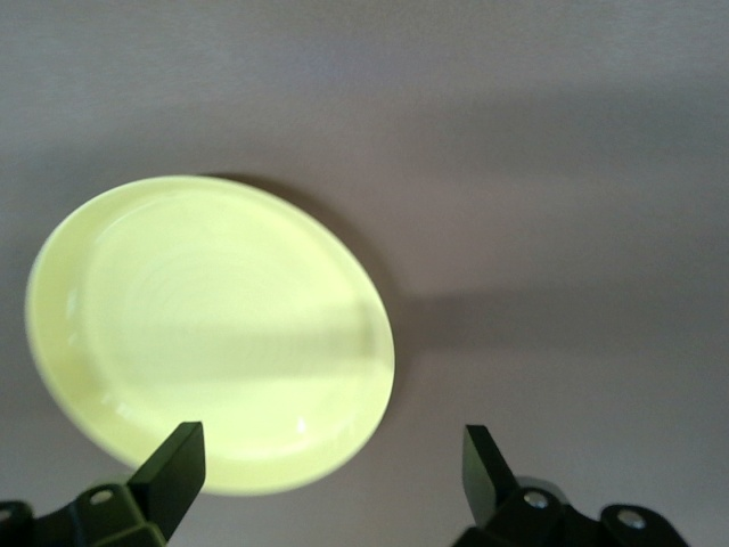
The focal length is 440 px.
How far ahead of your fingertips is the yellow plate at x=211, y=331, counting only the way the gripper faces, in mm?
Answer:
73 millimeters
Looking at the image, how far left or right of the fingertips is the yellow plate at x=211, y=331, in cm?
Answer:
left: 7.1 centimeters
